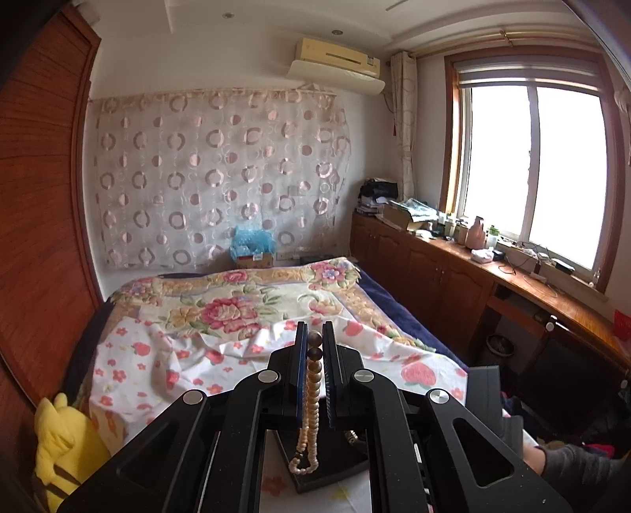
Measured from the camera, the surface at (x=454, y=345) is 135.6 cm away.
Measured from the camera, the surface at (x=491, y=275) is 108.6 cm away.
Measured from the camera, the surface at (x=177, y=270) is 185.0 cm away.
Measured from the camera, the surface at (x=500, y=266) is 116.6 cm away.
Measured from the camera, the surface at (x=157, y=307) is 98.0 cm away.
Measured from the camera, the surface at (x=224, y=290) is 121.9 cm away.
